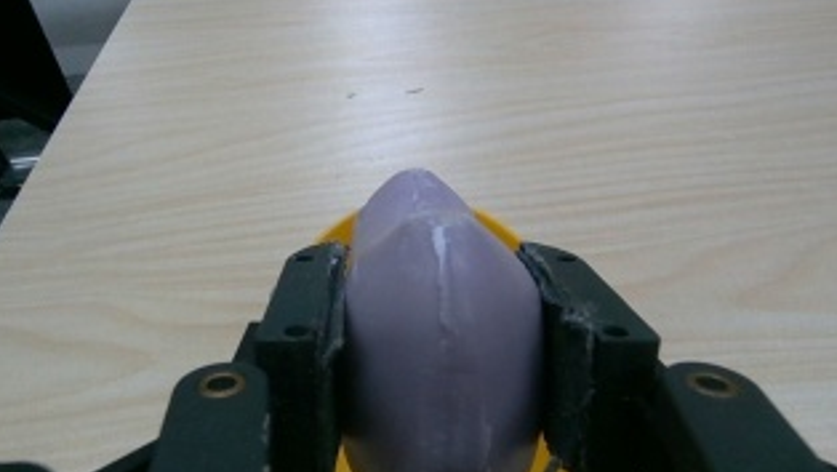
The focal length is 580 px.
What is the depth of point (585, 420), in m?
0.076
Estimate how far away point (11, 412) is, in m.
0.180
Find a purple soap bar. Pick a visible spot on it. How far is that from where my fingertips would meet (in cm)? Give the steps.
Where the fingertips would meet: pixel (436, 281), depth ≈ 11.2 cm
Purple soap bar: pixel (441, 289), depth ≈ 7.7 cm
Forward = object depth - fingertip depth = 7.7 - 11.2 = -3.5 cm
Right of the fingertips ≈ -0.3 cm
Down from the fingertips ≈ -0.1 cm
Total distance = sqrt(forward^2 + right^2 + down^2) = sqrt((-3.5)^2 + (-0.3)^2 + (-0.1)^2) = 3.5 cm
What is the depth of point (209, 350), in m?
0.192
